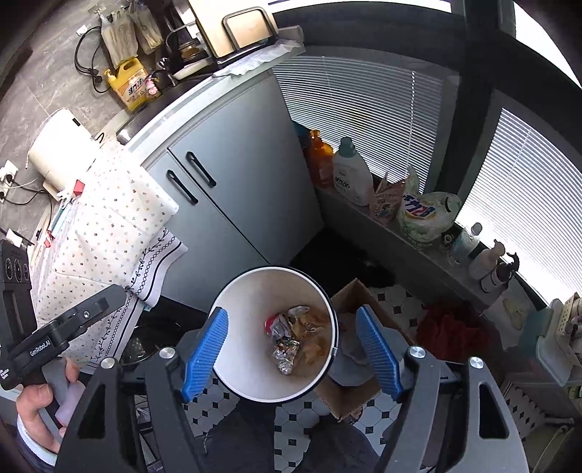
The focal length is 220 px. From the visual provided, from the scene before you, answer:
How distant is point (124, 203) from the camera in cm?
36.7

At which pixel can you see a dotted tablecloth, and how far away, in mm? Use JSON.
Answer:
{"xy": [105, 218], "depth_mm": 345}

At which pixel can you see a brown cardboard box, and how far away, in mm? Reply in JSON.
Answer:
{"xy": [354, 294], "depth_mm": 670}

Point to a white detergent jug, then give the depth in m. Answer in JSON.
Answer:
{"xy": [351, 174], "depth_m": 0.677}

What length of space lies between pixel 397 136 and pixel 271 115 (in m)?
0.356

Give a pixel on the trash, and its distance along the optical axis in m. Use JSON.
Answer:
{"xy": [291, 338], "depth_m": 0.525}

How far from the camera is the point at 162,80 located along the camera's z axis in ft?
1.725

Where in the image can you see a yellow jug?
[131, 86]

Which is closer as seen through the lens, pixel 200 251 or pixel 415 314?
pixel 200 251

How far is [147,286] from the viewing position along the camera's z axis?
48.7 centimetres

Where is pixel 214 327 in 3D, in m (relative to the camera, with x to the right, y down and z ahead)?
(-0.036, 0.036, 0.095)

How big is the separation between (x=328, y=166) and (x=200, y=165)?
46.6 centimetres

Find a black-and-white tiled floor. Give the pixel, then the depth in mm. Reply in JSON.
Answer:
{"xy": [397, 302], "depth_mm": 930}

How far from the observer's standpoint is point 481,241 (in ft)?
1.527

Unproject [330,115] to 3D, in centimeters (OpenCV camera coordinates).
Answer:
(13.3, -44.6, 64.4)

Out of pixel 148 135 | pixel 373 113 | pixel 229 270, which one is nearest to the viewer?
pixel 148 135

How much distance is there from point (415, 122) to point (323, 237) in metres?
0.751

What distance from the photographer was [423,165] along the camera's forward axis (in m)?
0.527

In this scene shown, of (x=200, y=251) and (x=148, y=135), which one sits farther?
(x=200, y=251)

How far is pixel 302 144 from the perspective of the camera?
27.80 inches

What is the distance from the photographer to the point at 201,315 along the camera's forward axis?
0.819 meters

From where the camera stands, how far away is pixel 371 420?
727 millimetres

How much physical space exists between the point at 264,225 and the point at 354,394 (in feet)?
2.168
